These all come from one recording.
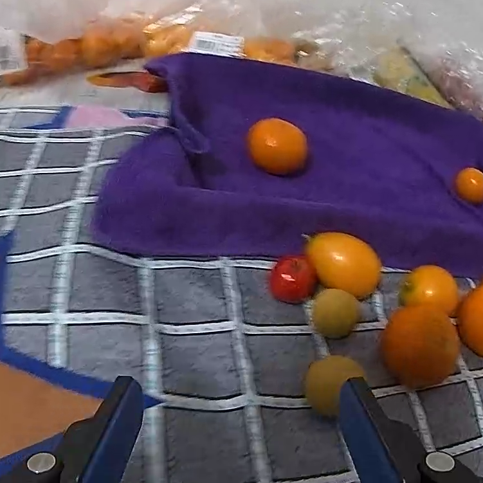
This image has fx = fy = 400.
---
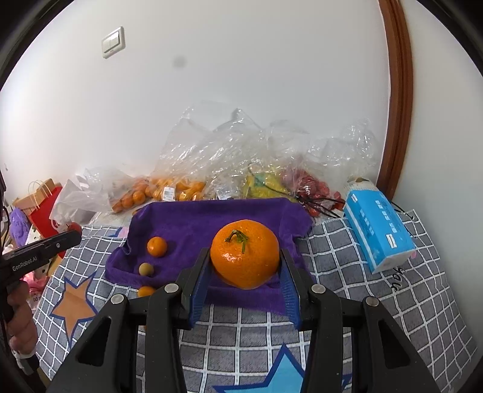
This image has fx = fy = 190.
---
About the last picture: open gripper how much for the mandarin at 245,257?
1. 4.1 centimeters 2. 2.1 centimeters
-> 1
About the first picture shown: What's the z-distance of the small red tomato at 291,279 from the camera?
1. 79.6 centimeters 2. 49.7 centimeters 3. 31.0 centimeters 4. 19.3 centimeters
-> 4
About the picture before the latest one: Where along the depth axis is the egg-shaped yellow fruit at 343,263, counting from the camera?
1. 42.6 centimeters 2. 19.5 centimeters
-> 2
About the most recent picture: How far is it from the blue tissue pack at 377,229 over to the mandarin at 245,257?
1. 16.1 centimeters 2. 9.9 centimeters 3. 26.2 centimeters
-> 3
